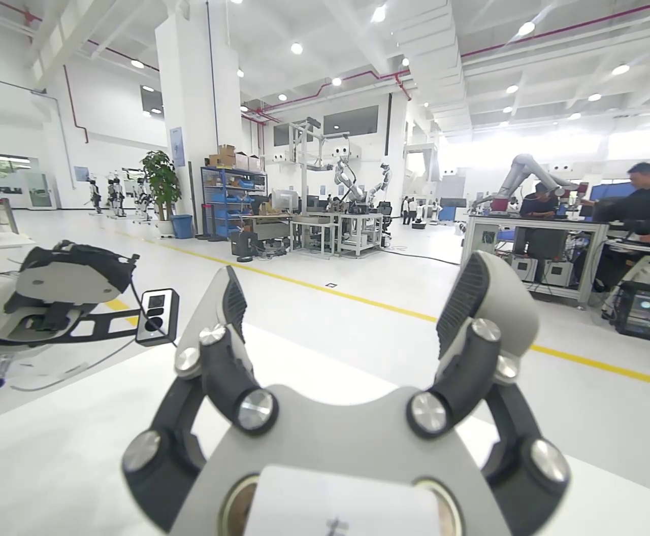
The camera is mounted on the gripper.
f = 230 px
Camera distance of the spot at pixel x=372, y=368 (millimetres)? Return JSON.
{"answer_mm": 1526}
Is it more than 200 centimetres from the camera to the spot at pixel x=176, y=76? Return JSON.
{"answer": true}
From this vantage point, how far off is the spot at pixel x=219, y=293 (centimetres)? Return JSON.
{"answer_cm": 9.6}
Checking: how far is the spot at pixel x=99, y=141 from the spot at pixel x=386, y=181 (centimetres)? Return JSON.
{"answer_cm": 721.1}
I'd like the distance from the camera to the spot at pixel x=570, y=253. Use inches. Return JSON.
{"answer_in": 104.6}
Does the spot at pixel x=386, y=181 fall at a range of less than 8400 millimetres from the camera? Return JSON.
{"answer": true}
